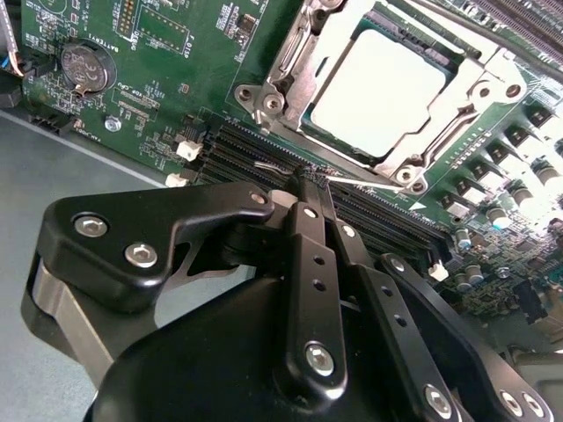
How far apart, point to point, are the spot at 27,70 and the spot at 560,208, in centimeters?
25.2 cm
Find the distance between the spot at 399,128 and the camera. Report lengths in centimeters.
14.7 cm
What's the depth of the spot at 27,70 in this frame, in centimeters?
14.3 cm
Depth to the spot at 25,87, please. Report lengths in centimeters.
16.5 cm
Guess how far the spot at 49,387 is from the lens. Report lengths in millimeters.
107 mm
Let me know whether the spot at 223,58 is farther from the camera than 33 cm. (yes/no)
no
